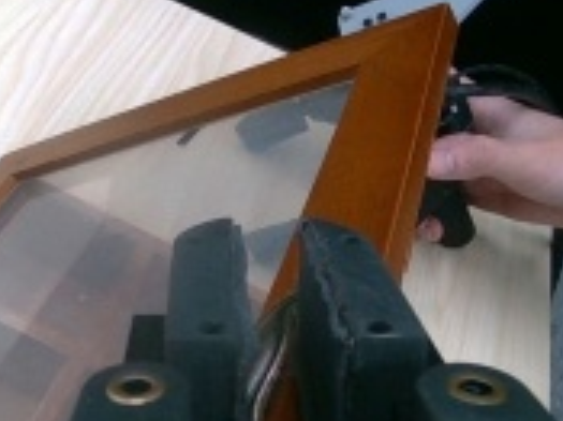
Check whether point 561,326 lies at a greater depth than point 43,46. Return a boolean. true
Tell me the distance from the camera to point 516,271. Use inches. Just the number. 18.4
is point 217,69 more distant from the lens than point 452,194
Return a boolean. true
Could you work out the distance between point 548,355 and point 452,194? Use inches. Just the number. 4.4
what depth is point 519,326 at
Use inches. Just the number. 17.1
